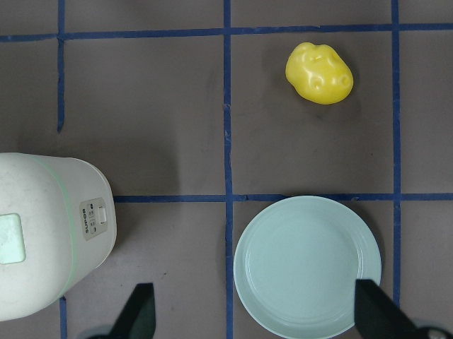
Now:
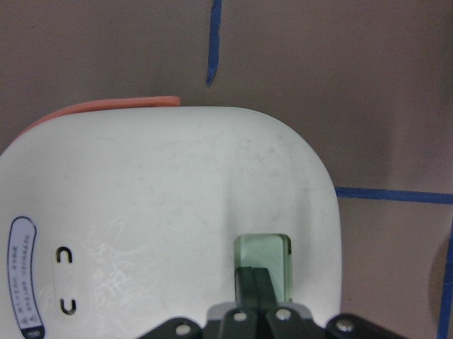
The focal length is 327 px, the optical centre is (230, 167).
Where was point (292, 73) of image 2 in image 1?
[113, 121]
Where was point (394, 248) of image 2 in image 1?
[190, 235]
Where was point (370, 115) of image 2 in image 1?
[165, 146]
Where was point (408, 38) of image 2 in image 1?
[183, 96]
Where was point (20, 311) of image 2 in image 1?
out of view
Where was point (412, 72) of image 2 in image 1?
[188, 117]
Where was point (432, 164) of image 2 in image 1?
[208, 176]
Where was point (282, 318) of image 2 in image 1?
on the gripper
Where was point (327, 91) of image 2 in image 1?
[136, 132]
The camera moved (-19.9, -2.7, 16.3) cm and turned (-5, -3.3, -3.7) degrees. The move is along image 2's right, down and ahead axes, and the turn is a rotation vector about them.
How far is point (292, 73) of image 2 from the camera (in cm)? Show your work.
Same point in image 1: (113, 121)
Lens distortion: small
Corrected for the turn = (113, 121) rotated by (5, 3.3, 3.7) degrees = (136, 86)
Disparity in x = 136 − 292 = -156 px
Pixels from centre = 136 − 230 = -94 px
Depth = (focal length × move right − pixels from centre × move ahead) / disparity = (327 × (-19.9) − (-94) × 16.3) / (-156) = (-6507.3 − (-1532.2)) / (-156) = -4975.1 / (-156) = 31.9 cm
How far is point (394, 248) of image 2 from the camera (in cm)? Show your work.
Same point in image 1: (190, 235)
Lens distortion: small
Corrected for the turn = (190, 235) rotated by (5, 3.3, 3.7) degrees = (206, 203)
Disparity in x = 206 − 394 = -188 px
Pixels from centre = 206 − 230 = -24 px
Depth = (focal length × move right − pixels from centre × move ahead) / disparity = (327 × (-19.9) − (-24) × 16.3) / (-188) = (-6507.3 − (-391.2)) / (-188) = -6116.1 / (-188) = 32.5 cm
